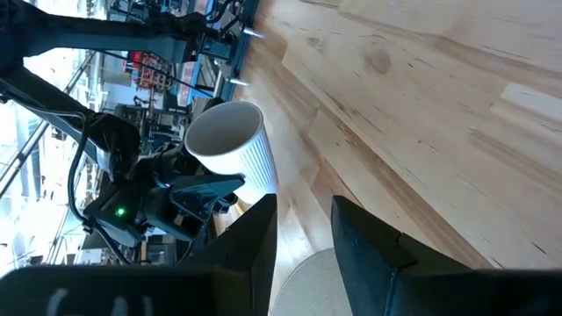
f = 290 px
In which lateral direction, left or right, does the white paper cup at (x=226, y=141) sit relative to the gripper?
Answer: Should be left.
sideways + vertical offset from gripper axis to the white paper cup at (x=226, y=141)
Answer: The gripper should go 7.5 cm to the left and 3.6 cm down.
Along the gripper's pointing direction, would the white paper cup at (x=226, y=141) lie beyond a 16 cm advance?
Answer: Yes
